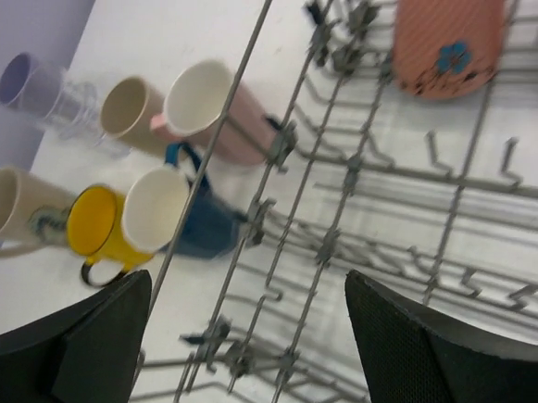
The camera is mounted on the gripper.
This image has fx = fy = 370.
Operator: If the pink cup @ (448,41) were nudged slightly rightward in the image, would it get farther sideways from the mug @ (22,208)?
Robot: Yes.
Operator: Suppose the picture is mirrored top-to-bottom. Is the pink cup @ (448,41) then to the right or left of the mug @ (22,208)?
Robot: Right.
